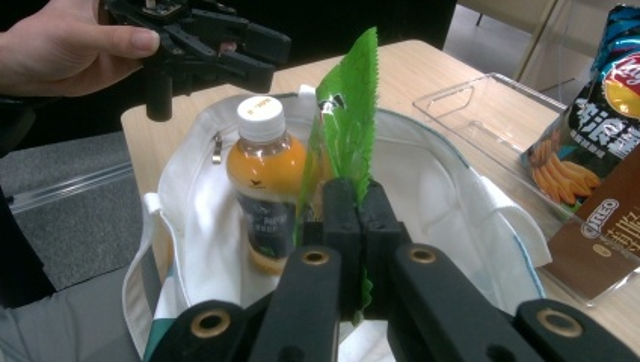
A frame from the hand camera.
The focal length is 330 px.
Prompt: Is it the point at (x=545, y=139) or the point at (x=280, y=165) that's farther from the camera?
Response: the point at (x=545, y=139)

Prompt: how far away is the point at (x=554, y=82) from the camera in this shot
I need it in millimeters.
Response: 1643 millimetres

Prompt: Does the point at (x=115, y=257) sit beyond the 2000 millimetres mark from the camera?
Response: no

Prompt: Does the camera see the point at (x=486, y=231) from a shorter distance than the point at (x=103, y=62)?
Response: yes

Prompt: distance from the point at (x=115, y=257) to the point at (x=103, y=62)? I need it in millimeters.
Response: 1015 millimetres

